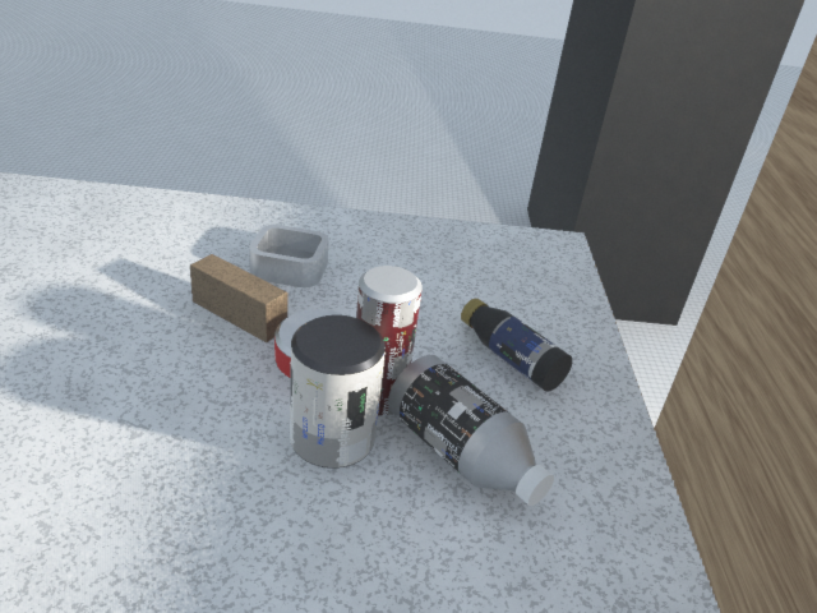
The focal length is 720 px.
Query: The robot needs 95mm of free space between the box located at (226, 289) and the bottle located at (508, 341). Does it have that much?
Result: yes
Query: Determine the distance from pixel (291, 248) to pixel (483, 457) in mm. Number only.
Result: 407
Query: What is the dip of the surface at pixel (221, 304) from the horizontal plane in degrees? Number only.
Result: 90
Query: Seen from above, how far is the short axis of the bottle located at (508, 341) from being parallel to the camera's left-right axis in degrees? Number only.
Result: 44
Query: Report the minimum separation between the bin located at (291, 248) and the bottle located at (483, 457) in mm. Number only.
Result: 220
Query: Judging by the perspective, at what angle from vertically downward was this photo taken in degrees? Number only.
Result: 55
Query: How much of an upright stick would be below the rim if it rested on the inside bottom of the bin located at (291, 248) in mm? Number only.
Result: 25
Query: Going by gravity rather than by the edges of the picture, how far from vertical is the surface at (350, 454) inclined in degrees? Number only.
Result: 0
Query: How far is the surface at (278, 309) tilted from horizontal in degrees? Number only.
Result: 90
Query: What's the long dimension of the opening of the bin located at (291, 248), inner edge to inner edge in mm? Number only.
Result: 65
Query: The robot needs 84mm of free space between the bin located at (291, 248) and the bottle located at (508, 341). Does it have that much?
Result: yes
